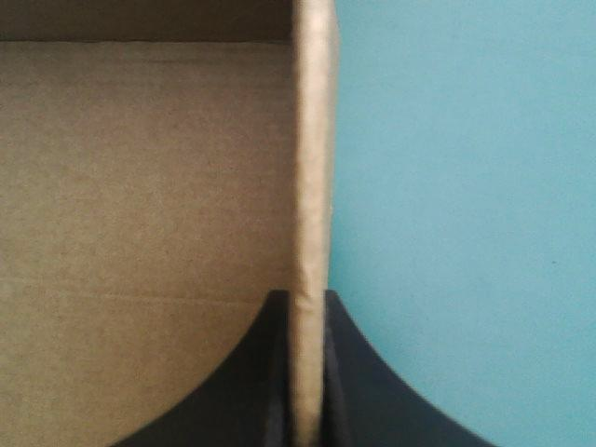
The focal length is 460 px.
Input: Depth to the point at x=368, y=434, please. Reply in plain English.
Output: The z-distance from the camera to the point at x=368, y=434 is 62 mm.
Input: Find which of the point at x=557, y=304 and the point at x=485, y=33 lies farther from the camera. Reply in plain English.
Output: Comparing the point at x=485, y=33 and the point at x=557, y=304, the more distant object is the point at x=485, y=33.
Input: How much more distant from the viewpoint is the point at x=426, y=141 than the point at x=522, y=411? Reply in plain English.
Output: Depth-wise, the point at x=426, y=141 exceeds the point at x=522, y=411 by 46 mm.
Input: How far apart, point to point, are the point at x=557, y=304 and the point at x=376, y=168? Reply in plain English.
Output: The point at x=557, y=304 and the point at x=376, y=168 are 145 mm apart.
